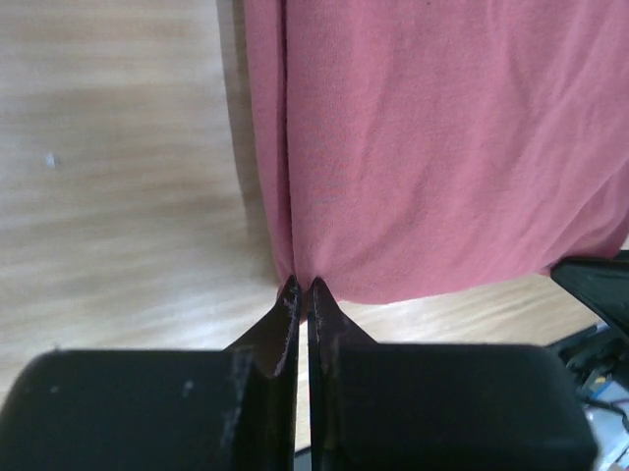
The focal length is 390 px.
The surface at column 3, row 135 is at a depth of 95 mm.
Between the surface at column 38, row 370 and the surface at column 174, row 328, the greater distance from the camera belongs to the surface at column 174, row 328.
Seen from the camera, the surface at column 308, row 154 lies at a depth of 124 mm.
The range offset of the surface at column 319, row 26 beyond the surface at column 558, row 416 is 77 mm.
